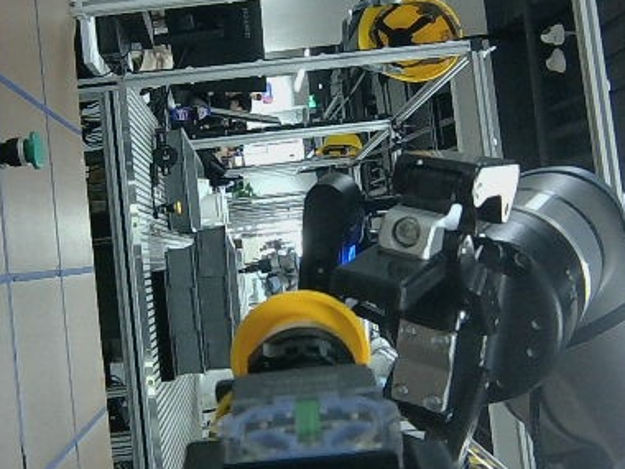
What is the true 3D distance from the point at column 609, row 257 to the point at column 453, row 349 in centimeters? 18.7
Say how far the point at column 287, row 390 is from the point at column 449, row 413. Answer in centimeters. 12.2
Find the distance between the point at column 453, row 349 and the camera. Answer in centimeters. 26.5
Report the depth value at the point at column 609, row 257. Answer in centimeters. 41.5
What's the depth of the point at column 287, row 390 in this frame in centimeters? 16.9
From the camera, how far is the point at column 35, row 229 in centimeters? 97.1
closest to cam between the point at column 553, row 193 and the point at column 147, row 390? point at column 553, row 193
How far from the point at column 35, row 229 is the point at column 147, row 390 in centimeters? 97.2
